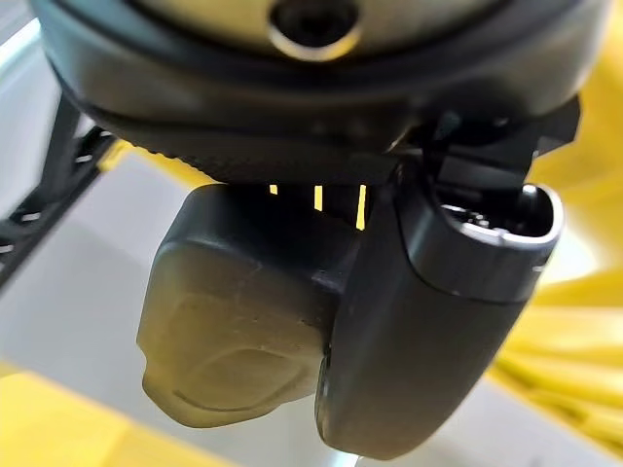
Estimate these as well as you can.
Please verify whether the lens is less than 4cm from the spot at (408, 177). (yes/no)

No.

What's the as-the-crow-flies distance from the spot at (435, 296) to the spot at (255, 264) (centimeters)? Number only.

5.0

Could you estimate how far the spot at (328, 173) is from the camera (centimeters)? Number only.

7.4

